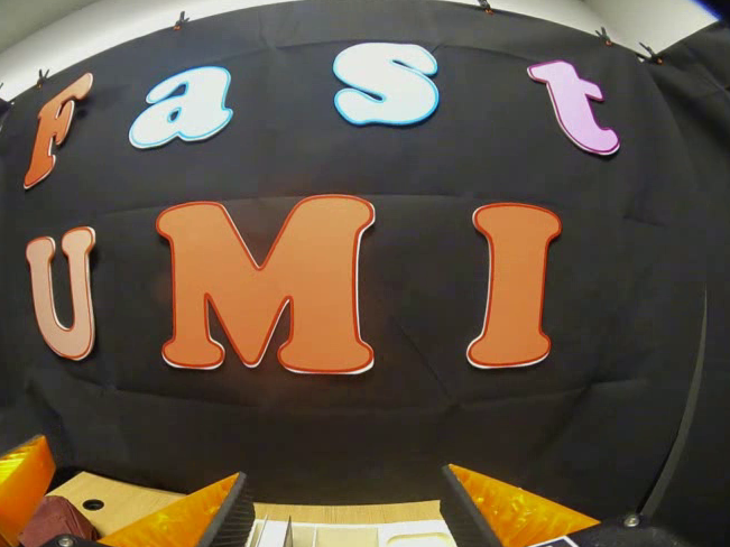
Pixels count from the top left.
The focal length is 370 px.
The camera is separated from the spot at pixel (426, 391) by 184 mm.
The camera is separated from the spot at pixel (479, 274) by 183 mm.
From the viewpoint of this photo, the spot at pixel (169, 122) is 196 mm away.
